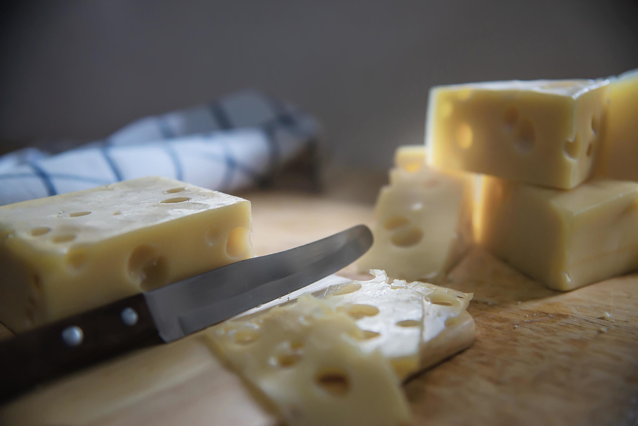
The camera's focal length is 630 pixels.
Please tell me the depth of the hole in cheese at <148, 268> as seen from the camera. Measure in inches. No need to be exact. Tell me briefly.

The hole in cheese at <148, 268> lies at roughly 9 in from the camera.

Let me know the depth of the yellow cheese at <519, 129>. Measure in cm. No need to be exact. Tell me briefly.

The yellow cheese at <519, 129> has a depth from the camera of 26 cm.

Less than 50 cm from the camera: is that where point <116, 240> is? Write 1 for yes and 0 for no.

1

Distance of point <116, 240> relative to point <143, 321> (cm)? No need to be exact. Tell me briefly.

The straight-line distance between point <143, 321> and point <116, 240> is 3 cm.

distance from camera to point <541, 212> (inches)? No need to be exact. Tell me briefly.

Along the camera's viewing axis, point <541, 212> is 10 in out.

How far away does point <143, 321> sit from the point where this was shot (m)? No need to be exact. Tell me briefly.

In this image, the depth of point <143, 321> is roughly 0.20 m.

